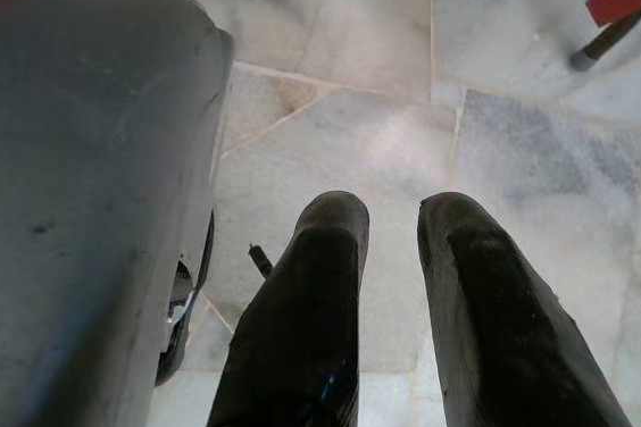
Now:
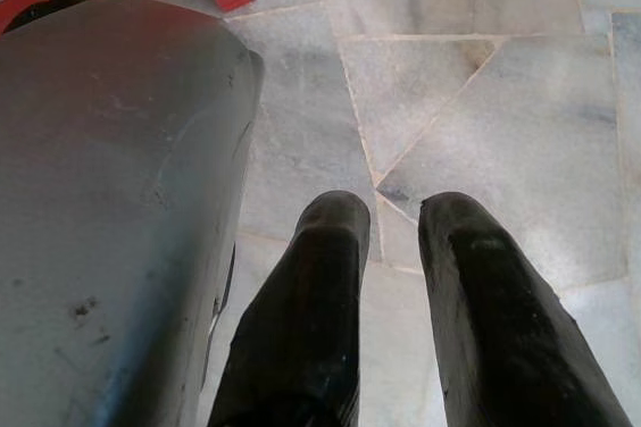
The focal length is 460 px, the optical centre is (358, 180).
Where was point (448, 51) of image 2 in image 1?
[262, 86]
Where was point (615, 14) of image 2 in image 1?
[471, 91]
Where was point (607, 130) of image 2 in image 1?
hidden
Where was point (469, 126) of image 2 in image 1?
[268, 172]
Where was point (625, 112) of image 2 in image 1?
hidden
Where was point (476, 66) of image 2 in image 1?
[291, 109]
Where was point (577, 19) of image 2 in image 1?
[424, 86]
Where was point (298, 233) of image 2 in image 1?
on the gripper
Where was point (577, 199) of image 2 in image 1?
[375, 279]
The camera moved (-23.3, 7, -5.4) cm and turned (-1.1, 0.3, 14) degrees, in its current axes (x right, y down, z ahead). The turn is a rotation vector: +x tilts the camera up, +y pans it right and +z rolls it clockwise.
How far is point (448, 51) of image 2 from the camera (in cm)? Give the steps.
In image 1: (262, 86)
Lens distortion: small
Without the rotation = (262, 86) rotated by (1.1, -0.3, -14) degrees = (238, 103)
Disparity in x = 238 - 448 = -210 px
Pixels from centre = 238 - 358 = -120 px
Depth = (focal length × move right - pixels from centre × move ahead) / disparity = (460 × (-23.3) - (-120) × (-5.4)) / (-210) = (-10718 - 648) / (-210) = -11366 / (-210) = 54.1 cm
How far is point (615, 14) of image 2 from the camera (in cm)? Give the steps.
In image 1: (471, 91)
Lens distortion: small
Without the rotation = (471, 91) rotated by (1.1, -0.3, -14) degrees = (443, 57)
Disparity in x = 443 - 615 = -172 px
Pixels from centre = 443 - 358 = 85 px
Depth = (focal length × move right - pixels from centre × move ahead) / disparity = (460 × (-23.3) - 85 × (-5.4)) / (-172) = (-10718 - (-459)) / (-172) = -10259 / (-172) = 59.6 cm
